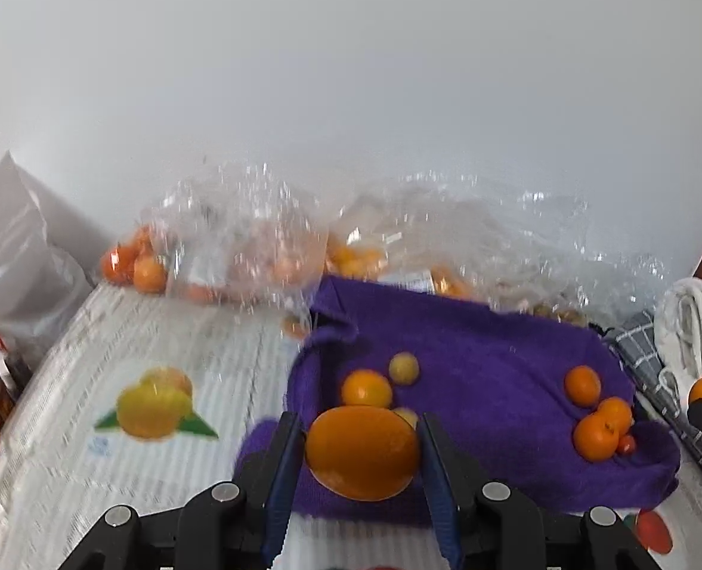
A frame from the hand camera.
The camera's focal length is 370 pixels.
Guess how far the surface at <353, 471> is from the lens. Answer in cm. Roughly 9.5 centimeters.
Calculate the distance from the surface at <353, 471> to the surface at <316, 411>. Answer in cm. Roughly 11.2 centimeters.
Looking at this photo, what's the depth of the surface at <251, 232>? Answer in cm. Roughly 32.2 centimeters.
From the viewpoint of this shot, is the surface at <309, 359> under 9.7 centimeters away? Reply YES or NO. NO.
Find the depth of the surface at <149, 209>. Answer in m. Roughly 0.317 meters.
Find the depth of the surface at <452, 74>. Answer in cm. Roughly 34.5 centimeters.
